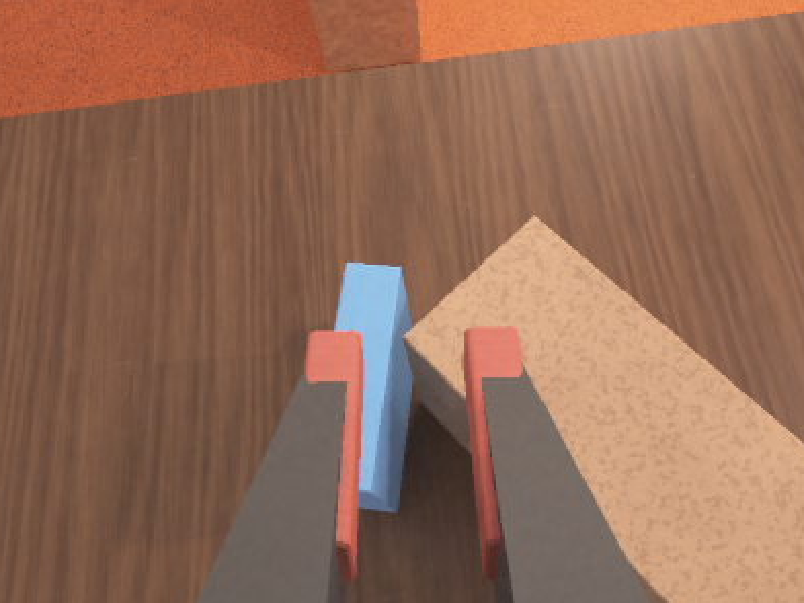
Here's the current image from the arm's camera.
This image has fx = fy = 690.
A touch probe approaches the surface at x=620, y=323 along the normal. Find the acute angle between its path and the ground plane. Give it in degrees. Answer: 90
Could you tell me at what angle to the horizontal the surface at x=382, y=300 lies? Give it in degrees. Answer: 1
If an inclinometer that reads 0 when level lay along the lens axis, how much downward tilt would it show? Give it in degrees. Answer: 70
